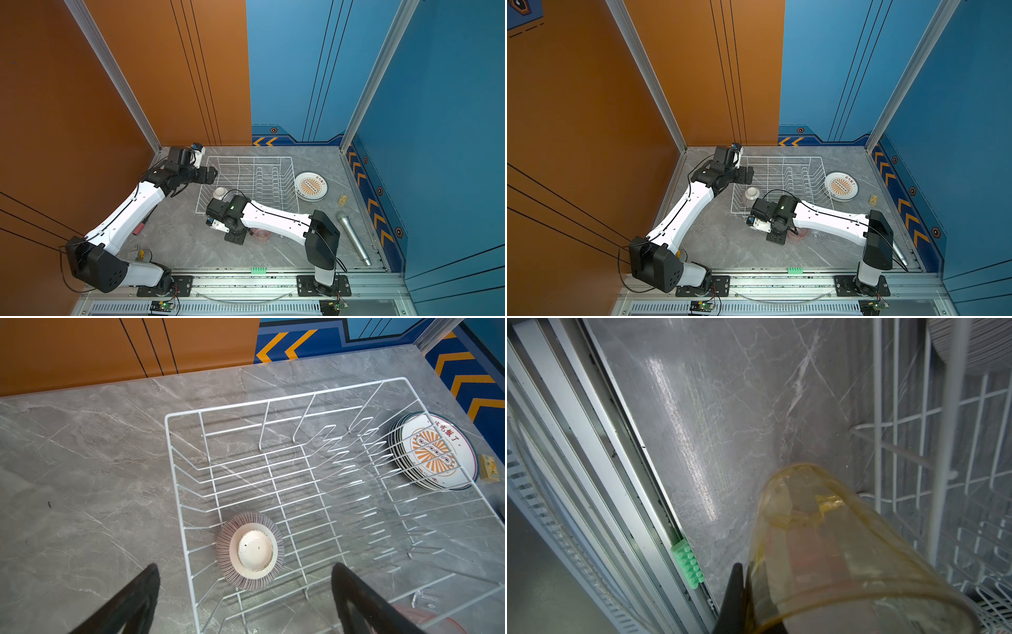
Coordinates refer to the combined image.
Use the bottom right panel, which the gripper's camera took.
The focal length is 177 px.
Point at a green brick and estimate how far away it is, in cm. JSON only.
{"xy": [688, 564], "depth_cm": 22.3}
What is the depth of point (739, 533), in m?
0.217
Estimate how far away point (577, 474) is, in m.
0.185
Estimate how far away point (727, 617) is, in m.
0.061
